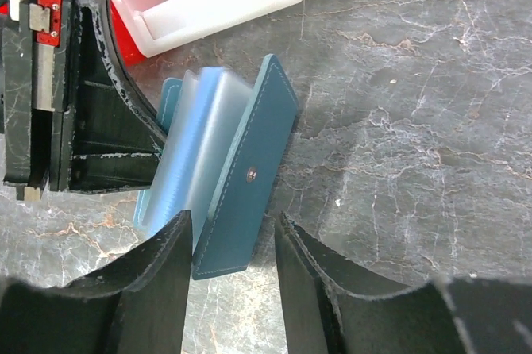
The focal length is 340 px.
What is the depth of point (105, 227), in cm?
27.7
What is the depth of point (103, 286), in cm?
7.0
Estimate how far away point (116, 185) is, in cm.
19.7
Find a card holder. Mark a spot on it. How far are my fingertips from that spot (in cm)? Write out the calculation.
Where the fingertips would meet: at (233, 216), depth ≈ 15.0 cm
Card holder: at (228, 125), depth ≈ 17.3 cm
Ahead = object depth - fingertip depth = 17.3 - 15.0 = 2.3 cm
Right of the fingertips ≈ -0.3 cm
Down from the fingertips ≈ -4.3 cm
Straight-line distance = sqrt(ahead^2 + right^2 + down^2) = sqrt(2.3^2 + (-0.3)^2 + (-4.3)^2) = 4.9 cm
